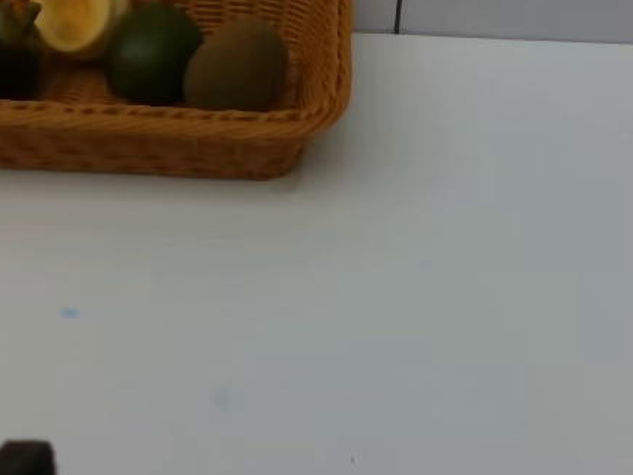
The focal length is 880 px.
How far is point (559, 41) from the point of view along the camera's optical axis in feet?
2.16

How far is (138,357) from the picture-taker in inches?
18.03

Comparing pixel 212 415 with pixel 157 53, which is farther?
pixel 157 53

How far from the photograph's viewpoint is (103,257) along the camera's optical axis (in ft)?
1.66

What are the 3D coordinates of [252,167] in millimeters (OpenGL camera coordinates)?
(-39, 43, -536)

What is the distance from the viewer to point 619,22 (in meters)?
0.65

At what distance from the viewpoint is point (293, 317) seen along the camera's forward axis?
1.564 feet

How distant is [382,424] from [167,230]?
0.585 ft

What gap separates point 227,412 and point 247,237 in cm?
12.0

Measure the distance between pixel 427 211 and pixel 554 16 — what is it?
0.21 metres

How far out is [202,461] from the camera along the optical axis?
0.42 meters

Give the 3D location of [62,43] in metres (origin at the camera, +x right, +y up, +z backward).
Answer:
(-0.166, 0.127, -0.587)

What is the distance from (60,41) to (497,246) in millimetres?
312

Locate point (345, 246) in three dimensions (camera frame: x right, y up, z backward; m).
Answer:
(0.017, -0.005, -0.514)

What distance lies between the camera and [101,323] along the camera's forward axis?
1.551 ft

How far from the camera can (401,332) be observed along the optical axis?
1.543ft

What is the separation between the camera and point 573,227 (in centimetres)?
52.6

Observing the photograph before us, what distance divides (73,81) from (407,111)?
226mm

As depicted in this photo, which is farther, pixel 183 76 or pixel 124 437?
pixel 183 76

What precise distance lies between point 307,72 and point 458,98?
4.20 inches
